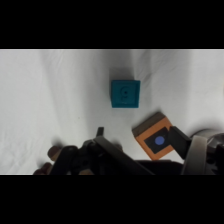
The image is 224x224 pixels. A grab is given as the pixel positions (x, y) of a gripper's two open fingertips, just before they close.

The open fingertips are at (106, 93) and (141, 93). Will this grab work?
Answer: Yes

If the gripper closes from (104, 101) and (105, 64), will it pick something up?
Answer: No

